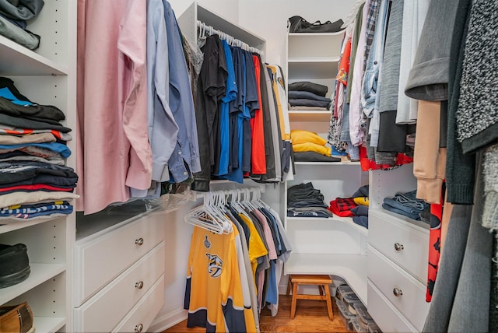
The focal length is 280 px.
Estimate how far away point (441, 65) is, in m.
0.72
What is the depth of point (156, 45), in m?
1.04
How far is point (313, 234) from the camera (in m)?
2.19
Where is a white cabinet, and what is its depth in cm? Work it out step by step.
Location: (327, 178)
Endpoints: (308, 33), (364, 302)
Apparent size = sqrt((364 - 308)^2 + (302 - 33)^2) = 275 px
True size ≈ 207.8 cm
Depth = focal length * true size / apparent size = 280 * 207.8 / 275 = 211.6 cm
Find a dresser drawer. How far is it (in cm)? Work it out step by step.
Location: (113, 253)
Endpoints: (75, 288), (163, 215)
Apparent size = sqrt((163 - 75)^2 + (288 - 215)^2) = 114 px
True size ≈ 42.7 cm
Depth = focal length * true size / apparent size = 280 * 42.7 / 114 = 104.9 cm
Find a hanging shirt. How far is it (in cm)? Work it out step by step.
Location: (208, 106)
Endpoints: (201, 189), (214, 35)
Apparent size = sqrt((214 - 201)^2 + (189 - 35)^2) = 155 px
True size ≈ 78.4 cm
Depth = focal length * true size / apparent size = 280 * 78.4 / 155 = 141.6 cm
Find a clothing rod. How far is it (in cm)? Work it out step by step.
Location: (226, 37)
Endpoints: (197, 23), (261, 53)
Apparent size = sqrt((261 - 197)^2 + (53 - 23)^2) = 71 px
True size ≈ 40.7 cm
Depth = focal length * true size / apparent size = 280 * 40.7 / 71 = 160.5 cm
